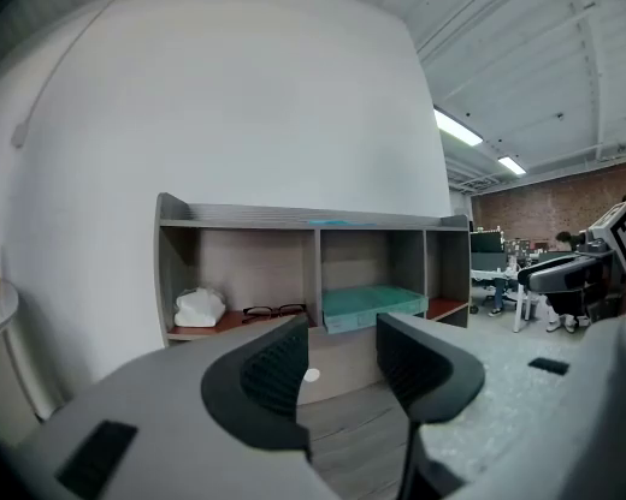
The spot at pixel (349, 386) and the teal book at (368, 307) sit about 383mm from each other.
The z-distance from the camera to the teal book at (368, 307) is 373mm.
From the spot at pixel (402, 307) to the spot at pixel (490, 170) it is 4893mm.
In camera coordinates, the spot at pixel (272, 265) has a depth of 473mm.
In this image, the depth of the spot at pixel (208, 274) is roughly 433mm.
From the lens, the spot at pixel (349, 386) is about 542mm away.
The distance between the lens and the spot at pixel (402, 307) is 370mm.
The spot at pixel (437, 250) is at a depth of 625mm.
